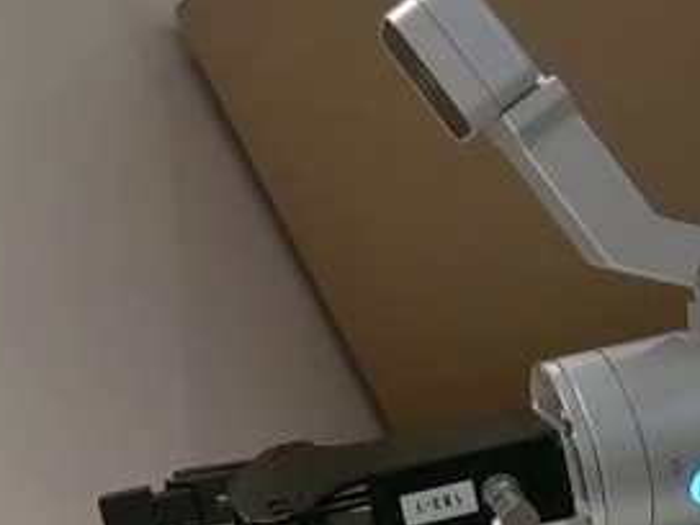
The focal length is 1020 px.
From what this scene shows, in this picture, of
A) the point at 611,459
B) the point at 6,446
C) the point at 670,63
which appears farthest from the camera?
the point at 670,63

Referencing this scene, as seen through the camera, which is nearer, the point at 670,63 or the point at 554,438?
the point at 554,438

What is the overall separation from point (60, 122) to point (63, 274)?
0.455ft

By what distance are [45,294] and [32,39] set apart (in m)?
0.229

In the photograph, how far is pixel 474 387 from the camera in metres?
0.958

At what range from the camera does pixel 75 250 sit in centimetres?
76.6

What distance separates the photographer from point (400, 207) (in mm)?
939

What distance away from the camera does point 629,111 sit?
850 mm

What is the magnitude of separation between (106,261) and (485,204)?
334 mm

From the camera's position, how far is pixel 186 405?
81.4 cm

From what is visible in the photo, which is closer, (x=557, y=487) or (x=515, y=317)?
(x=557, y=487)

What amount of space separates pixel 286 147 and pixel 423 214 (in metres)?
0.144

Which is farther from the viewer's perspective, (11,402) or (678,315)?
(678,315)

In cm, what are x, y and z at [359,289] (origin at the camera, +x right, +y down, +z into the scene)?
(0.6, 2.6, 97.4)

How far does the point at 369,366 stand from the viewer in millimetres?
996

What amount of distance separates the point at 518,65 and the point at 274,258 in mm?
740

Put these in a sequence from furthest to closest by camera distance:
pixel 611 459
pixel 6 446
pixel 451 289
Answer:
pixel 451 289 → pixel 6 446 → pixel 611 459

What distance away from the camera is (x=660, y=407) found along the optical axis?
0.958 feet

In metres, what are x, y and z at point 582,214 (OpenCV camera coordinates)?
(0.064, -0.013, 0.295)

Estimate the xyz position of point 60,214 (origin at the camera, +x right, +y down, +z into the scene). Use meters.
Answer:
(-0.224, -0.037, 0.766)

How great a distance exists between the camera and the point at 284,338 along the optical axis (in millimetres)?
979

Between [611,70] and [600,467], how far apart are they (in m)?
0.613

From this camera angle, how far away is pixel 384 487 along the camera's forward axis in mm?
286
